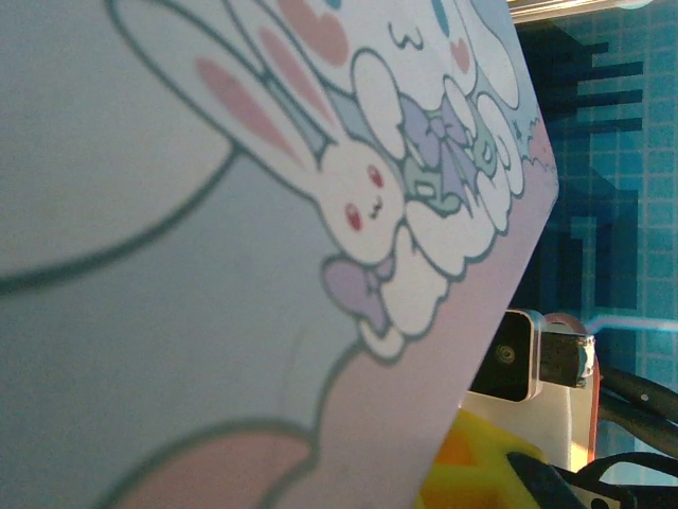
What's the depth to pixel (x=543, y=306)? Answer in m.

0.638

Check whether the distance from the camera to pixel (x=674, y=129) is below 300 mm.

No

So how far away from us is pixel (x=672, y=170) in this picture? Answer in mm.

591

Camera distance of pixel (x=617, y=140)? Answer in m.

0.621

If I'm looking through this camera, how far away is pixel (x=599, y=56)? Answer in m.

0.640

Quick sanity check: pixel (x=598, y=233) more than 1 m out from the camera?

No

